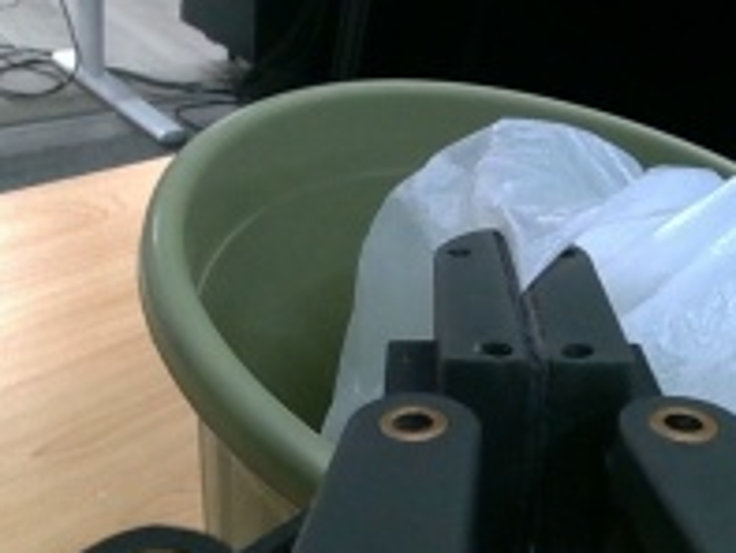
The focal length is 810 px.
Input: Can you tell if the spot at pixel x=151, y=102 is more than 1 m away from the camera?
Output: yes
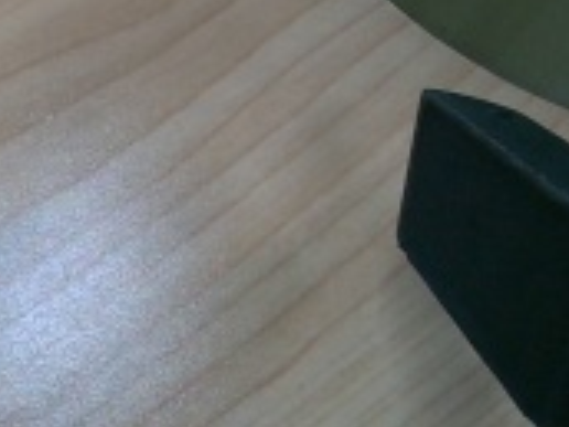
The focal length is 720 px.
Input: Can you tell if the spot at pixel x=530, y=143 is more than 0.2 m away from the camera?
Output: no
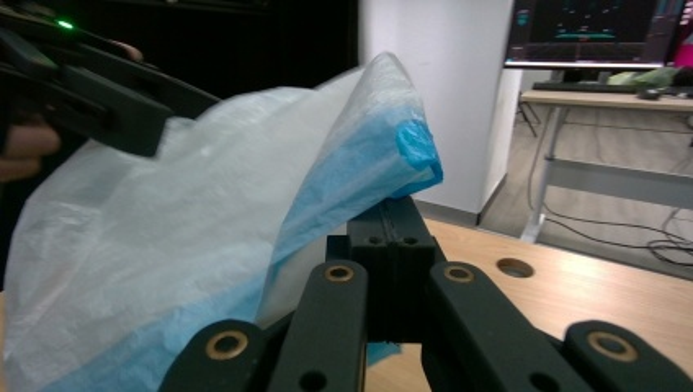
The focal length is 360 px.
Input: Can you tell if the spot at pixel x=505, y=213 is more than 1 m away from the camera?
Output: yes
